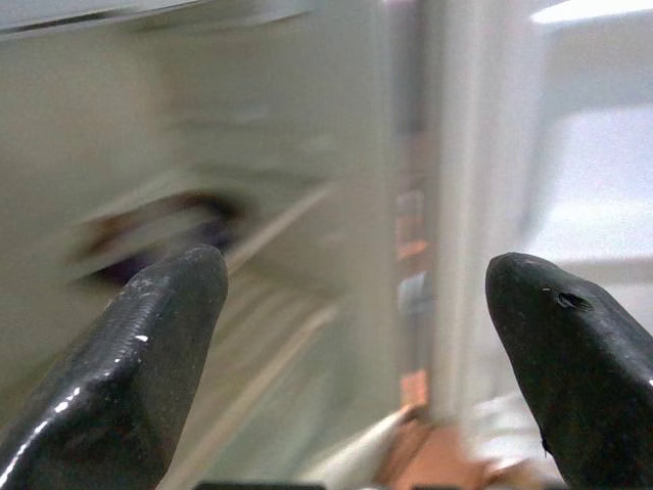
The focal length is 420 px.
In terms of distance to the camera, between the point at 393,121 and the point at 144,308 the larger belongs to the point at 393,121.
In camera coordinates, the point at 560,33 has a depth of 302 mm.
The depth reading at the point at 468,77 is 332 mm.
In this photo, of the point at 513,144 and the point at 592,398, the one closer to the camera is the point at 592,398.
